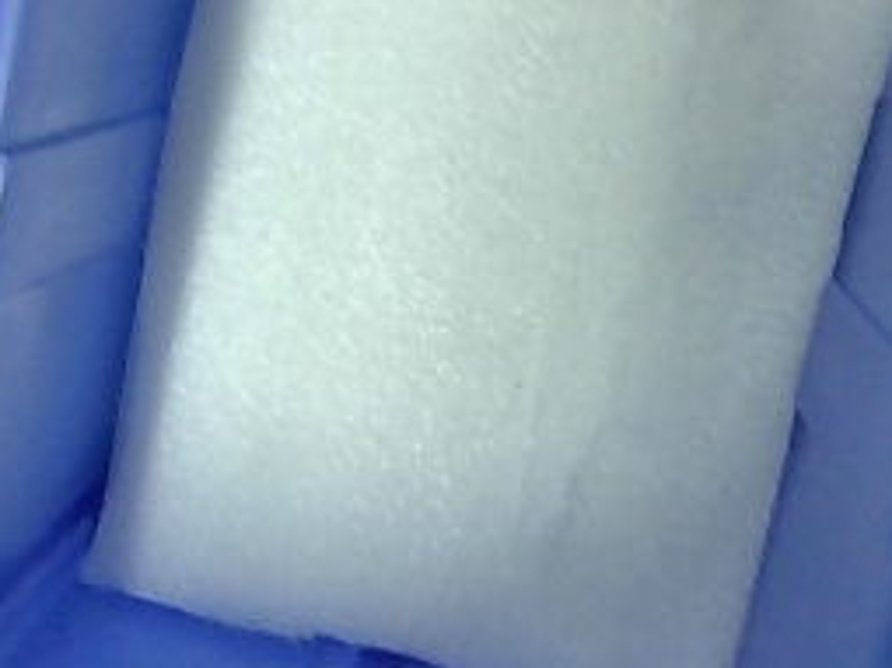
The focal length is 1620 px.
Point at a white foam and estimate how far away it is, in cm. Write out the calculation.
Location: (529, 92)
Opposite edges: (184, 77), (837, 233)
Apparent size = sqrt((837 - 184)**2 + (233 - 77)**2) = 671 px
Physical size ~ 16.4 cm
Distance = focal length * physical size / apparent size = 1620 * 16.4 / 671 = 39.6 cm
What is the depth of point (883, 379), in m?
0.335
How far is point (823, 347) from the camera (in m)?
0.382
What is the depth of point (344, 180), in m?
0.402
